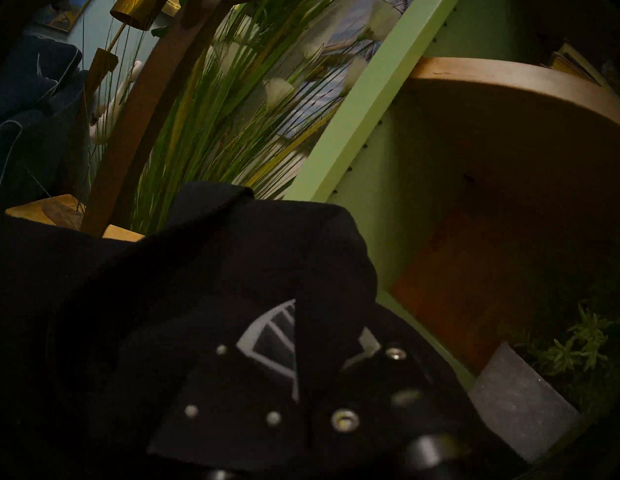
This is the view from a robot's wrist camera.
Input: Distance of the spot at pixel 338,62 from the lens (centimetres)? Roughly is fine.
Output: Somewhere near 83 centimetres.
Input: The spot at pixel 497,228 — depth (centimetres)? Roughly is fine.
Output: 35 centimetres.
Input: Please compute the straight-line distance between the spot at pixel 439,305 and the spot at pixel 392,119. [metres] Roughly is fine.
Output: 0.30 metres or so.
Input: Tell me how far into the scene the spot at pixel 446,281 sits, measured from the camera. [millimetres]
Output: Maybe 385 millimetres.
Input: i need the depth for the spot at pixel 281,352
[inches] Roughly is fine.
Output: 3 inches from the camera.
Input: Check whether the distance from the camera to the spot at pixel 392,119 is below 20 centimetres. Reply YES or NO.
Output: NO.
